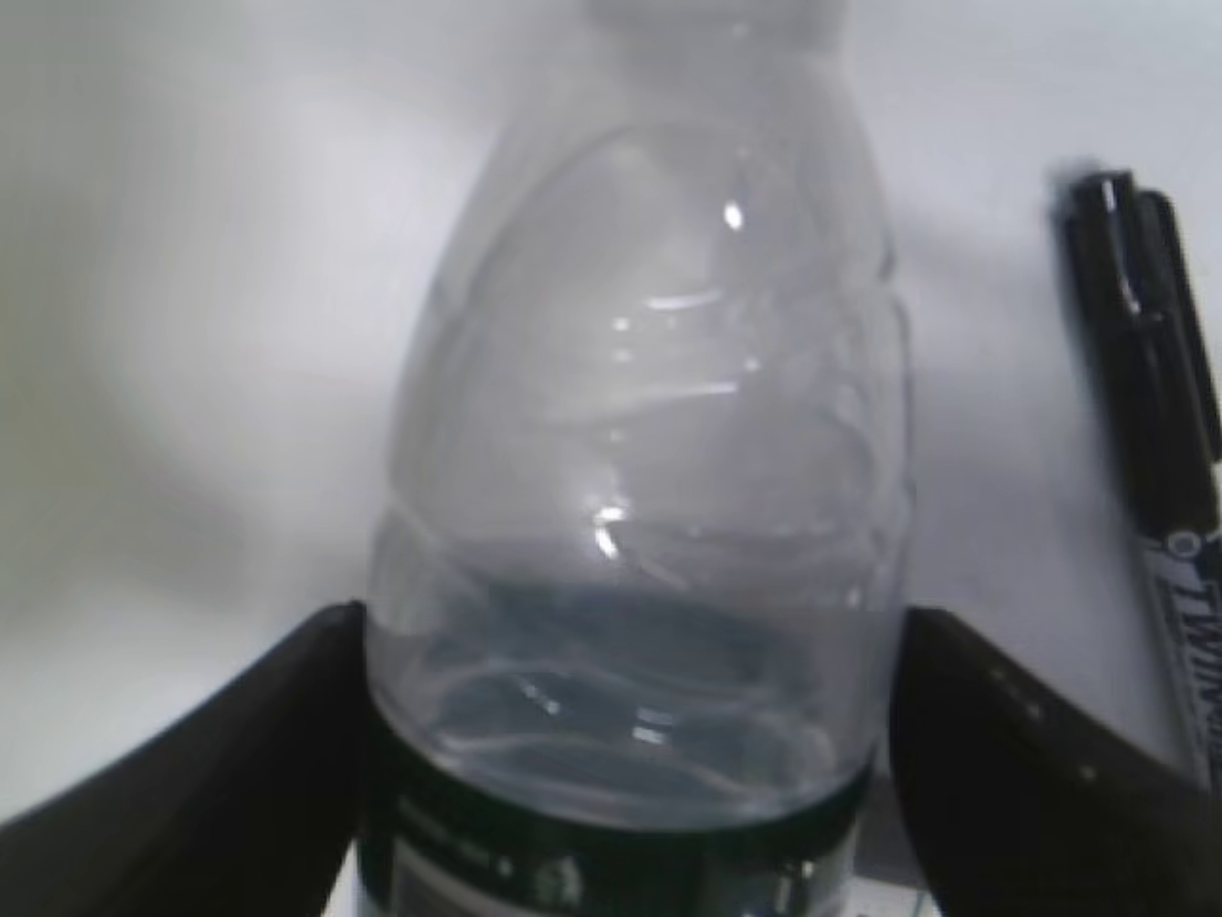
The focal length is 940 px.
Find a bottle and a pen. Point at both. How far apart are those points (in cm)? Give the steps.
Bottle: at (634, 602), depth ≈ 13.3 cm
Pen: at (1121, 237), depth ≈ 11.7 cm
Offset in the image plane ≈ 7.7 cm
Depth offset = 13.3 - 11.7 = 1.6 cm
Distance = √(offset in the image plane² + depth offset²) = √(7.7² + 1.6²) = 7.9 cm
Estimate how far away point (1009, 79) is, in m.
0.12
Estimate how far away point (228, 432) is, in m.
0.14
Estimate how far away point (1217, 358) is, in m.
0.13
